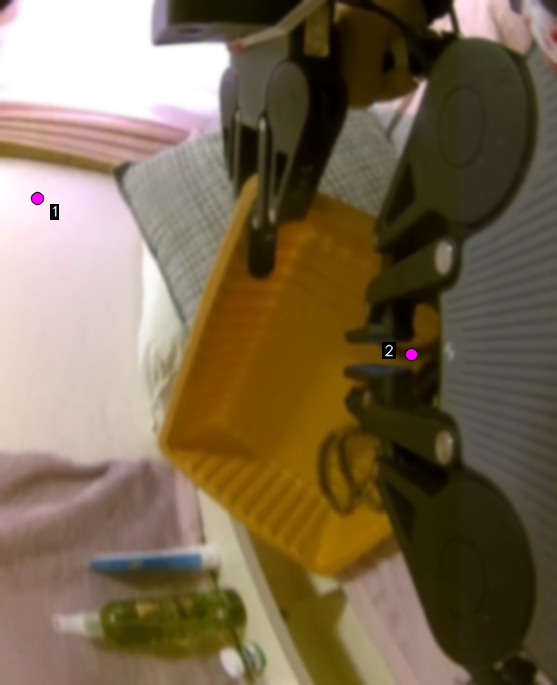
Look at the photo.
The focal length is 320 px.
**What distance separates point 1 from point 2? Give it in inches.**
About 56.2 in.

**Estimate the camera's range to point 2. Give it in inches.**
About 8.7 in.

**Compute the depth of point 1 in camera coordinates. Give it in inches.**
About 37.1 in.

